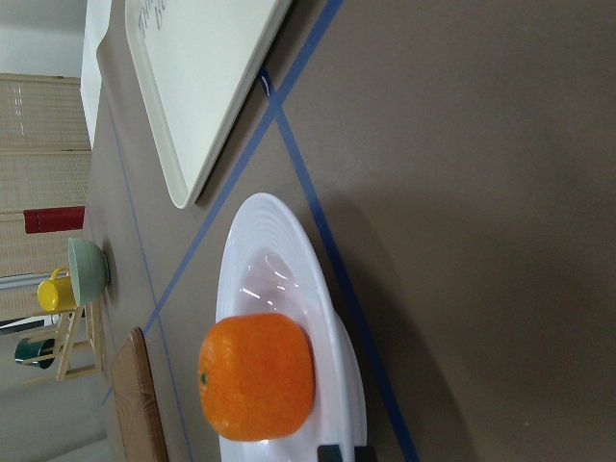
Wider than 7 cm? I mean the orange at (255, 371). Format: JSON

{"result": false}

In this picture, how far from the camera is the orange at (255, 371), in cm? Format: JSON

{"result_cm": 20.0}

